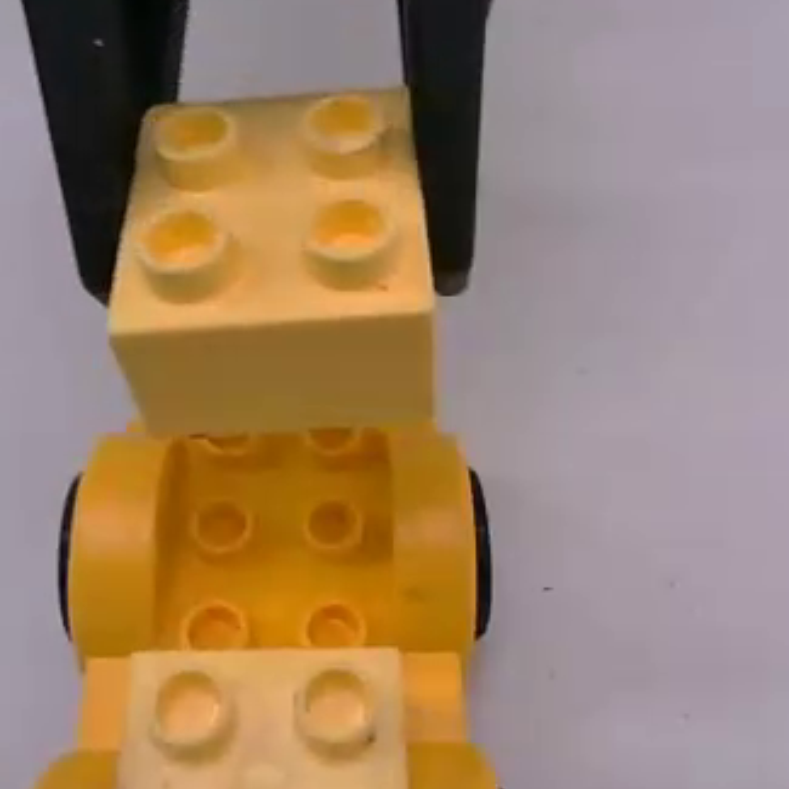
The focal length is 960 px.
[INFO] lateral and vertical TCP move to the pale yellow block at pixel (x=263, y=758): Left: 1.3 cm, then down: 1.2 cm
[INFO] the studded yellow block at pixel (x=273, y=277) alignment move from the tool axis: Left: 1.1 cm, then up: 3.6 cm
[INFO] camera-to-pale yellow block at pixel (x=263, y=758) distance: 10.0 cm
